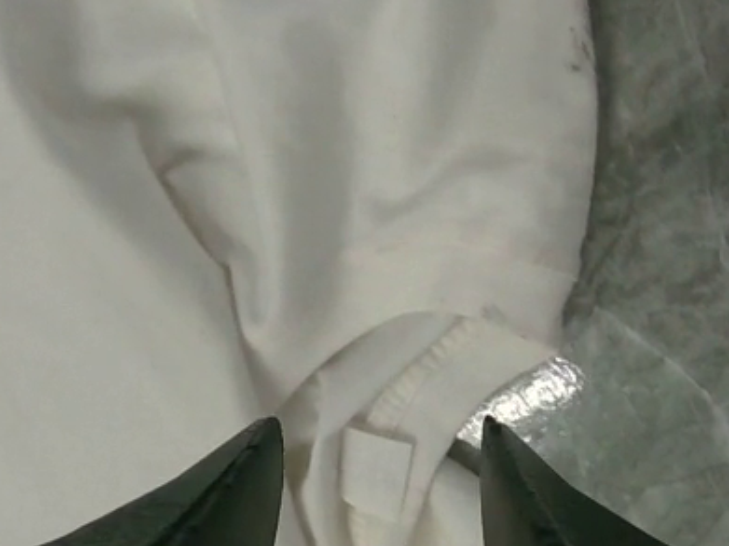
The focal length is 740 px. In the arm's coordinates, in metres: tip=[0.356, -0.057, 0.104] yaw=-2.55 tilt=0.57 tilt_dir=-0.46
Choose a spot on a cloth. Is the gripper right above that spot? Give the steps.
Cloth: pixel (159, 174)
Spot straight below the gripper: (481, 298)
Error right in the picture ≈ -0.112 m
Error up in the picture ≈ 0.034 m
Picture right, in the arm's axes = (cos(yaw), sin(yaw)) = (cos(-2.55), sin(-2.55)) = (-0.830, -0.558)
Picture up, in the arm's axes = (-sin(yaw), cos(yaw)) = (0.558, -0.830)
Move = error right × picture right + error up × picture up = -0.112 × (-0.830, -0.558) + 0.034 × (0.558, -0.830) = (0.112, 0.034) m
Goal = tip + move = (0.356, -0.057) + (0.112, 0.034) = (0.468, -0.023) m
Distance to move = √(0.112² + 0.034²) = 0.117 m
Lined up (within 0.02 m)? 0.117 ≥ 0.02, so no
